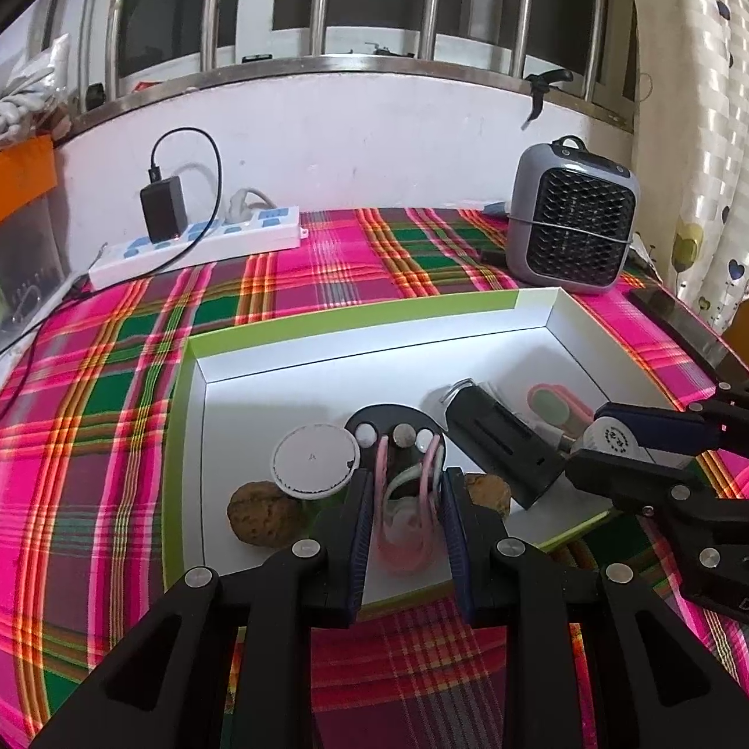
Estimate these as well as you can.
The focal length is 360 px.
<question>If the black key fob rolls and bumps the grey mini heater, does the grey mini heater get pushed right or left as the camera sees it?</question>
<answer>right</answer>
<question>Scanning this image left to right, as in English, would you reach the grey mini heater before or after the centre?</question>
<answer>after</answer>
<question>Would the black charger have to shift left in the image to move horizontally toward the pink clip?</question>
<answer>no</answer>
<question>If the black key fob were packed so it is in the same image column as the pink clip, would that mean pushing it right?</question>
<answer>yes</answer>
<question>When painting this scene from back to front, would the black key fob be painted before the grey mini heater?</question>
<answer>no</answer>
<question>Would `dist(the pink clip) > dist(the grey mini heater)` evaluate to true, with dist measured from the camera?</question>
<answer>no</answer>
